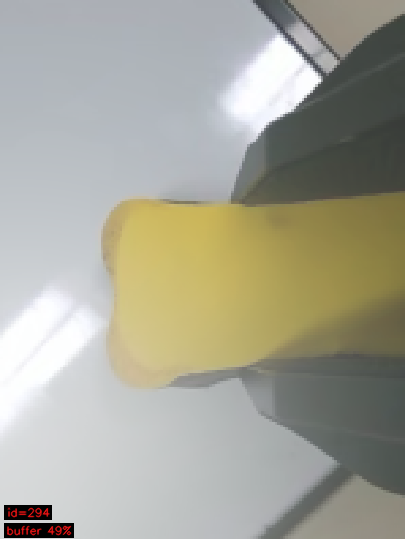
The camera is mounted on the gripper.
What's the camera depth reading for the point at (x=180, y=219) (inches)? 3.9 in.
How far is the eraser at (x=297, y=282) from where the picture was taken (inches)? 3.6 in.
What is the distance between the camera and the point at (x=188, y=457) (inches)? 4.8 in.
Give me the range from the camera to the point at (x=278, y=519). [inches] 4.7 in.
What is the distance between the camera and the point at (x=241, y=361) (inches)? 3.6 in.
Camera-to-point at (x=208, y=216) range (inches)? 3.8 in.
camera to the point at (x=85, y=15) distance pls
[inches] 5.0 in.
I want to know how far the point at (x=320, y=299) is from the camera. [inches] 3.5 in.
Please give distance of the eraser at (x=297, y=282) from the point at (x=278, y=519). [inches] 2.4 in.
